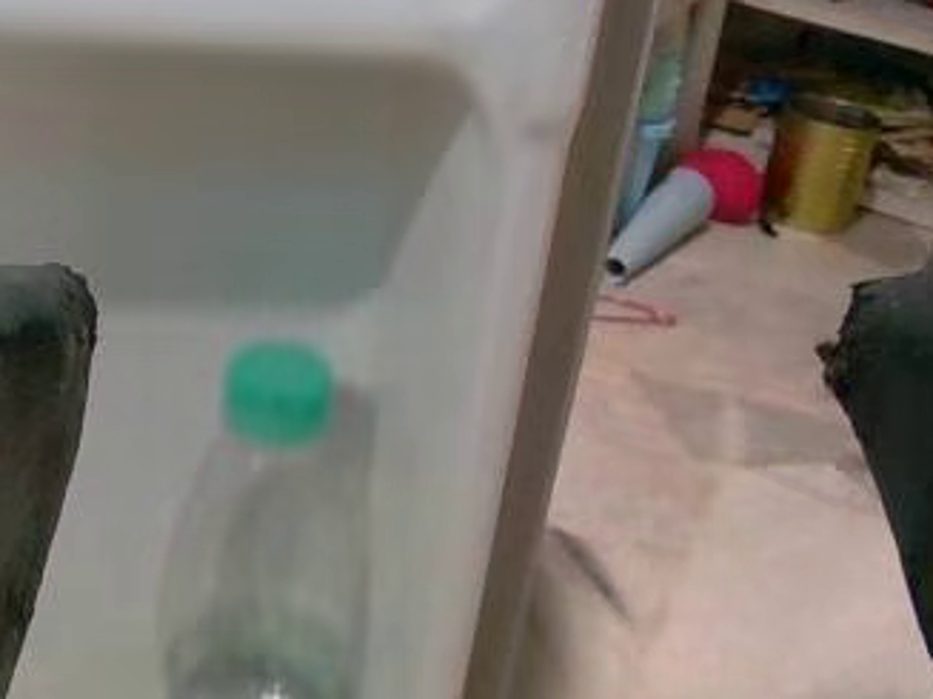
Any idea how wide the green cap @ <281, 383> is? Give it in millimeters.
Probably around 28 millimeters.
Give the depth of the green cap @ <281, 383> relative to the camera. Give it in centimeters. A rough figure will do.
Roughly 30 centimeters.
